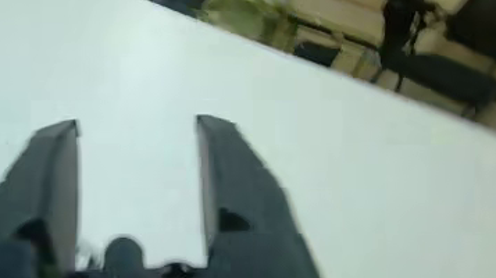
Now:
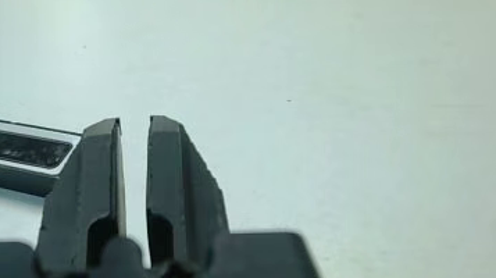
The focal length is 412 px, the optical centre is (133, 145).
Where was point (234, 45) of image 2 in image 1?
[302, 179]
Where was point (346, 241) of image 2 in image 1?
out of view
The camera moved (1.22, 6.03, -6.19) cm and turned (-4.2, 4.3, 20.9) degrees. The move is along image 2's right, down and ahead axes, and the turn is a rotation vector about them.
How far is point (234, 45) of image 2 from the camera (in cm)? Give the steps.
Match in image 1: (302, 179)
Lens distortion: small
Corrected for the turn = (302, 179) rotated by (4.2, -4.3, -20.9) degrees = (263, 93)
Shift in y = 93 - 45 = 48 px
Pixels from centre = 93 - 145 = -52 px
Depth = (focal length · move down - pixels from centre · move ahead) / shift = (412 · 6.03 - (-52) · (-6.19)) / 48 = (2484.36 - 321.88) / 48 = 2162.48 / 48 = 45.1 cm
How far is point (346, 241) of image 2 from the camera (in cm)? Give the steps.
Match in image 1: out of view, so can't triangulate
Depth ≈ 23.1 cm
